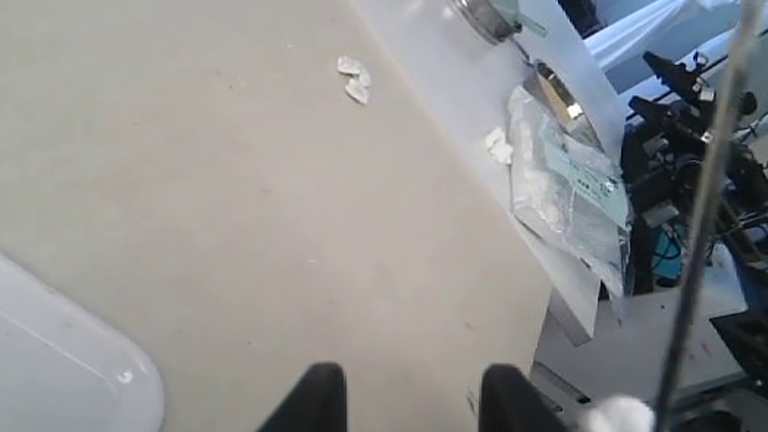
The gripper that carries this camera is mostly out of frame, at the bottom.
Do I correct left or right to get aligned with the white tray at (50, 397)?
left
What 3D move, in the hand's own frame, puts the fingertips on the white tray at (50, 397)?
left 15.9 cm, down 11.3 cm, forward 17.1 cm
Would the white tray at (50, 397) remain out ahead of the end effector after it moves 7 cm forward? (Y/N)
Y
